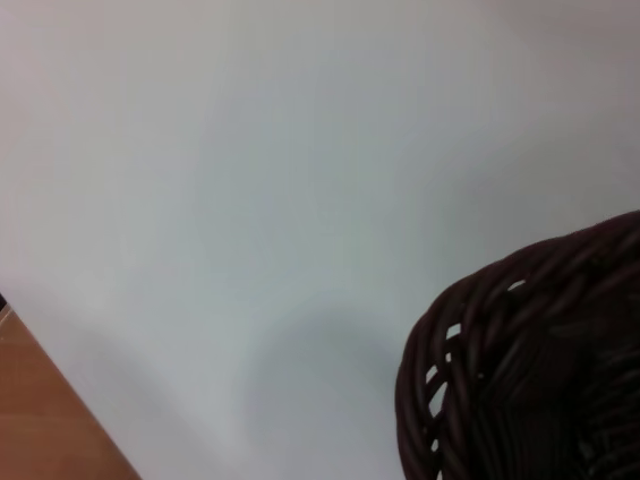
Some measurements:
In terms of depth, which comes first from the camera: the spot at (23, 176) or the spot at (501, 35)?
spot at (501, 35)
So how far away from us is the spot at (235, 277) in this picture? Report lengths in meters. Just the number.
0.292
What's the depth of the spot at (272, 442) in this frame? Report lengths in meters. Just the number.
0.280
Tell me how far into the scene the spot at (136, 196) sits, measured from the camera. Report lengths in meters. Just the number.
0.314
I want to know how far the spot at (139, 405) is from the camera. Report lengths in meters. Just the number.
0.304
